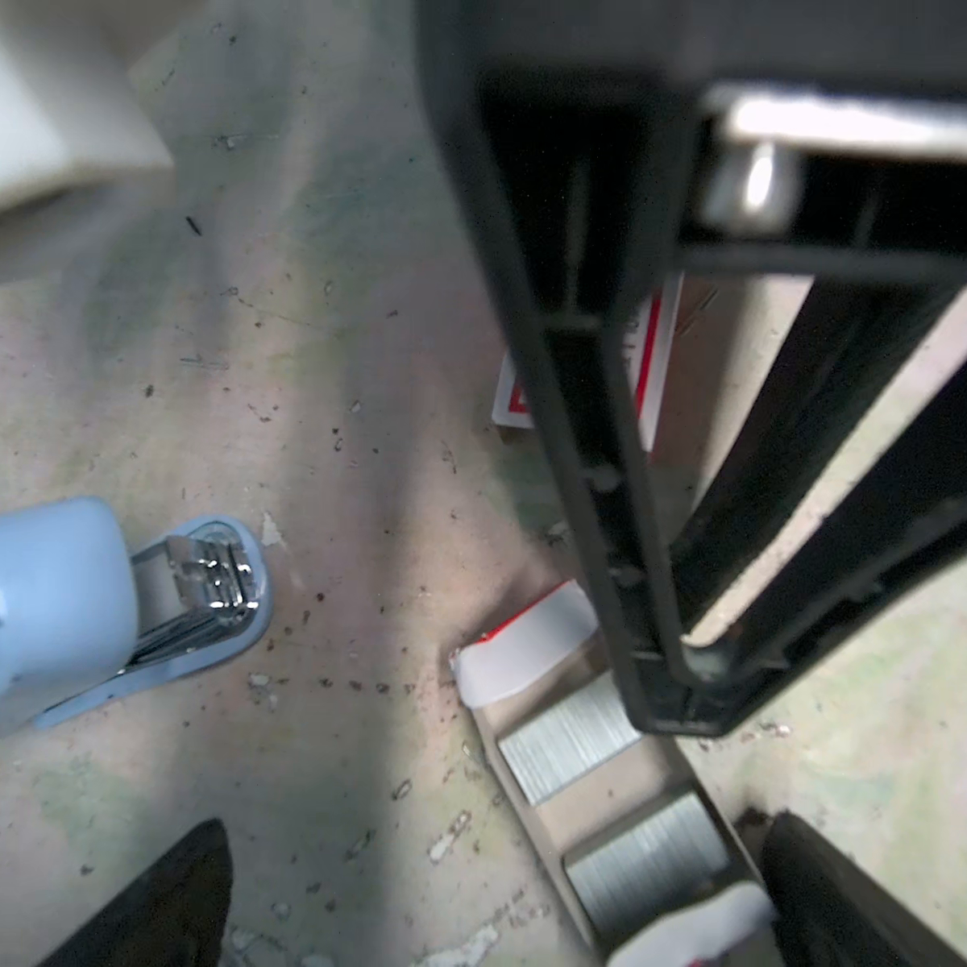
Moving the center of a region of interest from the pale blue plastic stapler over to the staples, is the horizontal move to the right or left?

right

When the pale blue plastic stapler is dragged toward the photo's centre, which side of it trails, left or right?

left

